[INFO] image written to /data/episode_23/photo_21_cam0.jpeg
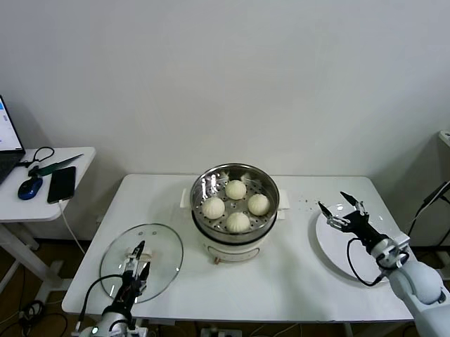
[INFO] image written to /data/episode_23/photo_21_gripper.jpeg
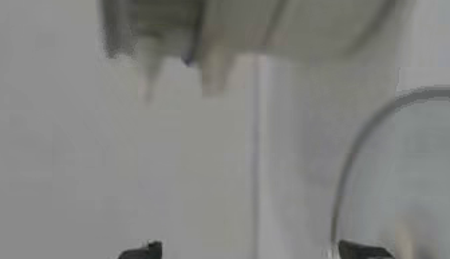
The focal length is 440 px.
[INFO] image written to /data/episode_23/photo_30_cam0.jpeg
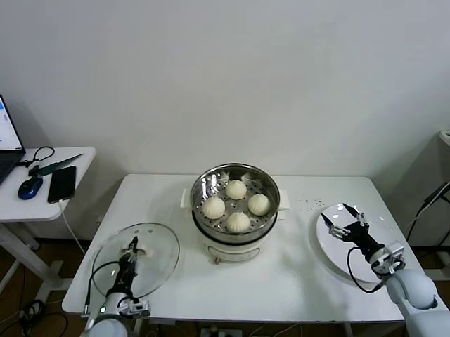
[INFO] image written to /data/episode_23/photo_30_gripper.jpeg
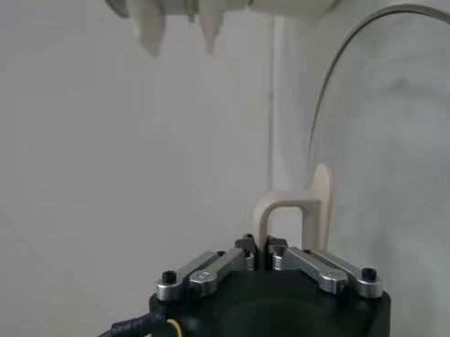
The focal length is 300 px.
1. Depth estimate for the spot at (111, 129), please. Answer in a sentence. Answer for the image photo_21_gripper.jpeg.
The z-distance from the camera to the spot at (111, 129) is 66.6 cm.
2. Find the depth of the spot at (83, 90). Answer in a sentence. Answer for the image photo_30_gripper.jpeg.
From where the picture was taken, the spot at (83, 90) is about 58.3 cm away.
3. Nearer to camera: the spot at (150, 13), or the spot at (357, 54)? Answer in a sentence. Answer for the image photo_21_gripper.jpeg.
Between the spot at (357, 54) and the spot at (150, 13), the nearer to the camera turns out to be the spot at (150, 13).
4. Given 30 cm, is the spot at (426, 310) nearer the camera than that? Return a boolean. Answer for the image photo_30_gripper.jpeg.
True
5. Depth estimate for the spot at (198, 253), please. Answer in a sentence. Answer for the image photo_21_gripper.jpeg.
From where the picture was taken, the spot at (198, 253) is about 69.5 cm away.
